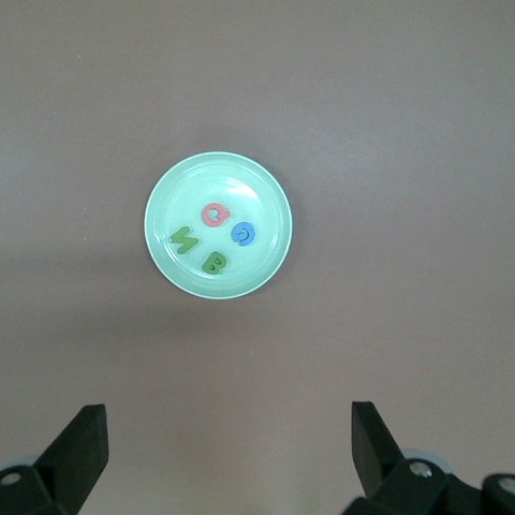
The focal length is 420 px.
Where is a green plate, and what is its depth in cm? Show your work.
Pixel: (217, 215)
Edge pixels: (166, 173), (270, 277)
Size in pixels = √((270 − 166)² + (277 − 173)²) = 147 px
True size ≈ 19.7 cm
Distance = focal length × true size ÷ size in pixels = 420 × 19.7 ÷ 147 = 56.3 cm
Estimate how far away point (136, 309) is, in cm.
59.9
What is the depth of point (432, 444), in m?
0.637
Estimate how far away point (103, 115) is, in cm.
55.8
